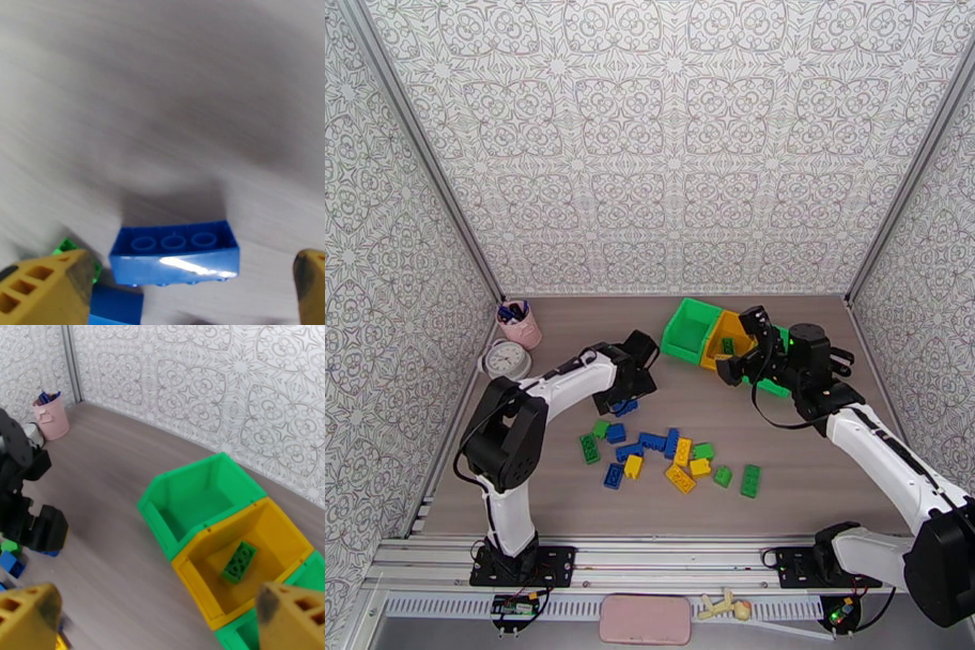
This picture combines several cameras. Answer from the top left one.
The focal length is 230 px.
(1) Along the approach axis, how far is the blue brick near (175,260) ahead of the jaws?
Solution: 0.3 in from the fingertips.
